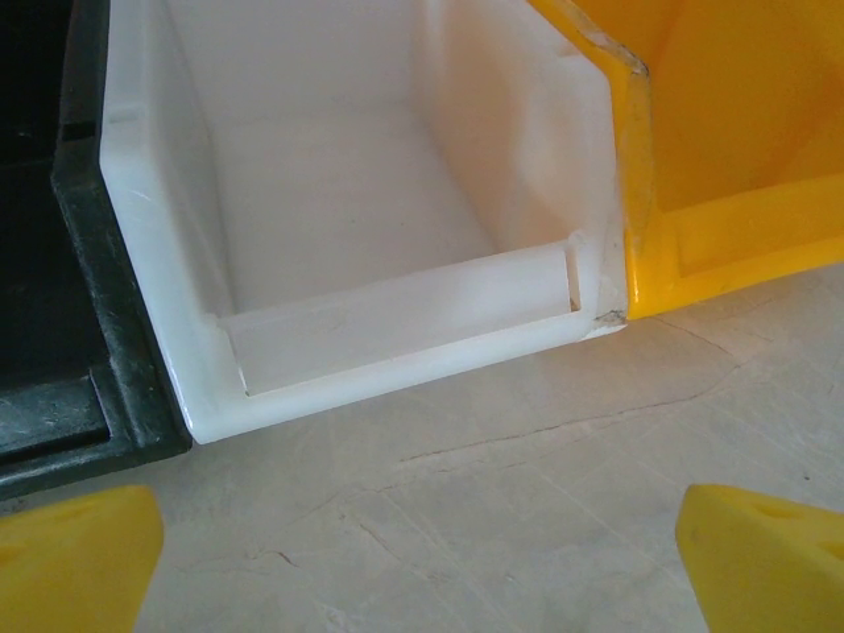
you're the gripper. is the white container at pixel (364,190) less than 20 cm from your fingertips?
Answer: yep
